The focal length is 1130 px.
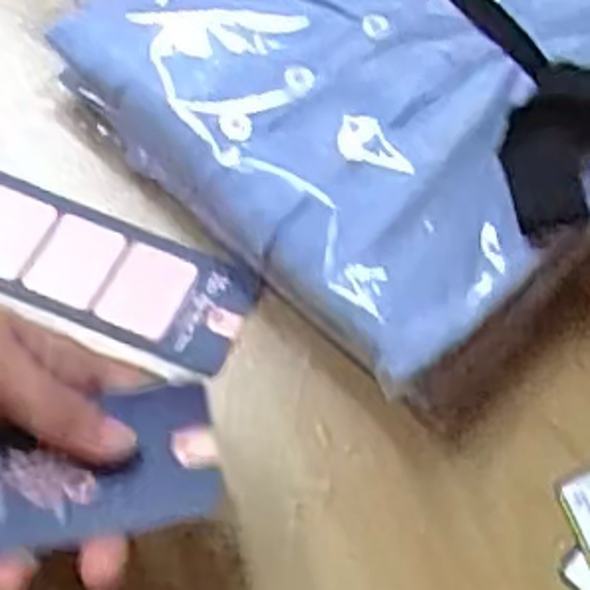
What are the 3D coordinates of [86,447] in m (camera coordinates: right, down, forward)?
(-0.063, 0.047, 0.365)

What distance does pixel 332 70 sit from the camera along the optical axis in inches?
17.05

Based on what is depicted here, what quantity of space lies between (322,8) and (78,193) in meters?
0.125

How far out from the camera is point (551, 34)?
451mm

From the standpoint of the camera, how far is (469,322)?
16.05 inches

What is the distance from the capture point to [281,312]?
445 millimetres

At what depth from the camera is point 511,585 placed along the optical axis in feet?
1.332

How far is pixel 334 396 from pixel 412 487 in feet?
0.147

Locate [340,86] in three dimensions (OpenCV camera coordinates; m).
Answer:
(0.017, -0.080, 0.432)

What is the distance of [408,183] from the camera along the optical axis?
0.408 metres

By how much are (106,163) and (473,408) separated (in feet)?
0.591

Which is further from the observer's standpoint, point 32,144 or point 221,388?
point 32,144

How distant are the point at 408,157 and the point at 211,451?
0.128 m

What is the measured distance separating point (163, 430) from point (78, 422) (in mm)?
27

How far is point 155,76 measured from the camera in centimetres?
44.4

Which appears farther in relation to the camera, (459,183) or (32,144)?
(32,144)

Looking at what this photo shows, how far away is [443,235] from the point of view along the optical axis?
406mm

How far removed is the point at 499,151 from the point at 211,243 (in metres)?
0.118

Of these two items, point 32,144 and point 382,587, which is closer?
point 382,587

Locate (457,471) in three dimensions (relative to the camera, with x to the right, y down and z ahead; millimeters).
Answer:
(61, 66, 425)

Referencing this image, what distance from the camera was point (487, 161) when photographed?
0.417 meters
